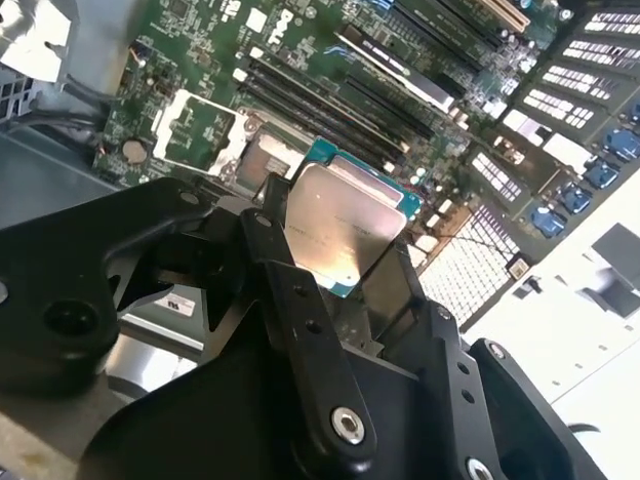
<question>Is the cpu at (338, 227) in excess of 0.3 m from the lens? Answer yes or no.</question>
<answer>no</answer>
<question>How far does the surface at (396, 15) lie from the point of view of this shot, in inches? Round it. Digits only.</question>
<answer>12</answer>
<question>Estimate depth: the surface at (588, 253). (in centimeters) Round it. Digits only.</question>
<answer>44</answer>
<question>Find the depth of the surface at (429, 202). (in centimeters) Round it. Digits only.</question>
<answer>38</answer>
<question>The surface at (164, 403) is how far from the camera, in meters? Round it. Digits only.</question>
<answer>0.06</answer>
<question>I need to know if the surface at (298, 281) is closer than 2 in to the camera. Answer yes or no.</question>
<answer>no</answer>
